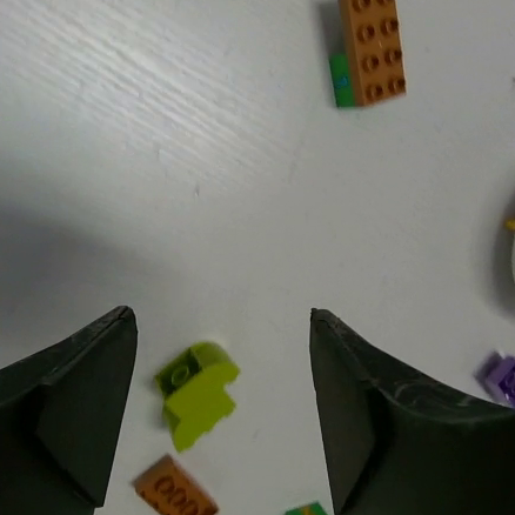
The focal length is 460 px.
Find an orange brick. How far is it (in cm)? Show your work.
Pixel: (165, 486)
Edge pixels: (159, 512), (192, 479)
Apparent size = √((192 − 159)² + (512 − 479)²) = 47 px
Physical size ≈ 3.3 cm
Depth = focal length × physical size / apparent size = 460 × 3.3 / 47 = 32.3 cm
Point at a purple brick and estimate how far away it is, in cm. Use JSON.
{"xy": [509, 382], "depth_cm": 42.2}
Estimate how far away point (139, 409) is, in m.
0.307
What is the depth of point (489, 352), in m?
0.430
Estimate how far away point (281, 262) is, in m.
0.316
